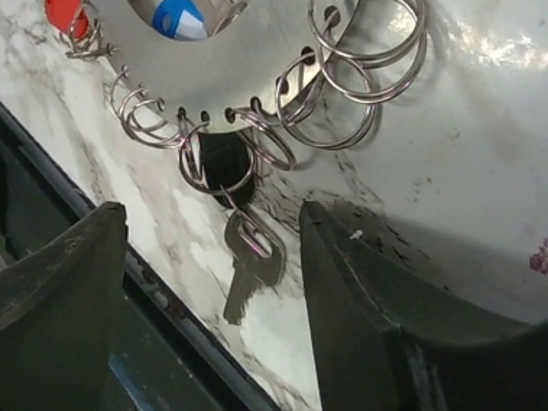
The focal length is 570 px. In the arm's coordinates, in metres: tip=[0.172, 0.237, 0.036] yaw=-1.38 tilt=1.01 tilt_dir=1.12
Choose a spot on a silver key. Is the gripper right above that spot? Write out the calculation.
Silver key: at (211, 3)
Going straight down, the gripper lands at: (284, 189)
Error right in the picture ≈ -0.028 m
Error up in the picture ≈ 0.051 m
Picture right, in the arm's axes = (cos(yaw), sin(yaw)) = (cos(-1.38), sin(-1.38)) = (0.190, -0.982)
Picture up, in the arm's axes = (-sin(yaw), cos(yaw)) = (0.982, 0.190)
Move = error right * picture right + error up * picture up = -0.028 * (0.190, -0.982) + 0.051 * (0.982, 0.190) = (0.045, 0.037) m
New position = tip + move = (0.172, 0.237) + (0.045, 0.037) = (0.217, 0.274) m
Distance to move = sqrt(0.045^2 + 0.037^2) = 0.058 m
Lined up (within 0.02 m)? 0.058 >= 0.02, so no
